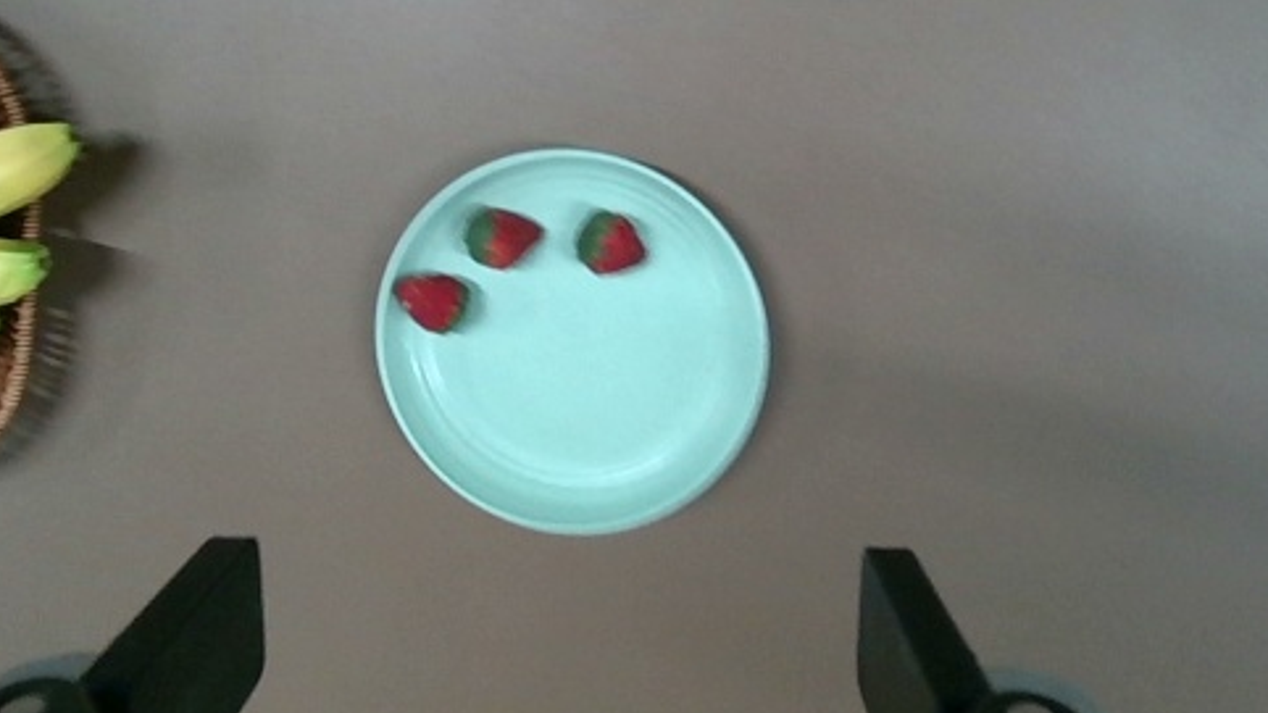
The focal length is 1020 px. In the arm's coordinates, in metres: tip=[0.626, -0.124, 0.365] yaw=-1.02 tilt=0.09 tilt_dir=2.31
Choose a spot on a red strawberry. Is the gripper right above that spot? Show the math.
Red strawberry: at (609, 245)
Where the gripper would land: (672, 265)
Gap right in the picture: about -0.031 m
Gap up in the picture: about 0.013 m
Picture right, in the arm's axes = (cos(yaw), sin(yaw)) = (cos(-1.02), sin(-1.02)) = (0.523, -0.852)
Picture up, in the arm's axes = (-sin(yaw), cos(yaw)) = (0.852, 0.523)
Move = gap right * picture right + gap up * picture up = -0.031 * (0.523, -0.852) + 0.013 * (0.852, 0.523) = (-0.005, 0.033) m
Goal = tip + move = (0.626, -0.124) + (-0.005, 0.033) = (0.621, -0.091) m
Distance to move = sqrt((-0.005)^2 + 0.033^2) = 0.033 m
Lined up (within 0.02 m)? 0.033 >= 0.02, so no
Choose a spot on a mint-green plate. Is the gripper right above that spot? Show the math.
Mint-green plate: at (585, 403)
Where the gripper would land: (672, 265)
Gap right in the picture: about -0.048 m
Gap up in the picture: about -0.074 m
Picture right, in the arm's axes = (cos(yaw), sin(yaw)) = (cos(-1.02), sin(-1.02)) = (0.523, -0.852)
Picture up, in the arm's axes = (-sin(yaw), cos(yaw)) = (0.852, 0.523)
Move = gap right * picture right + gap up * picture up = -0.048 * (0.523, -0.852) + (-0.074) * (0.852, 0.523) = (-0.088, 0.002) m
Goal = tip + move = (0.626, -0.124) + (-0.088, 0.002) = (0.538, -0.122) m
Distance to move = sqrt((-0.088)^2 + 0.002^2) = 0.088 m
Lined up (within 0.02 m)? 0.088 >= 0.02, so no
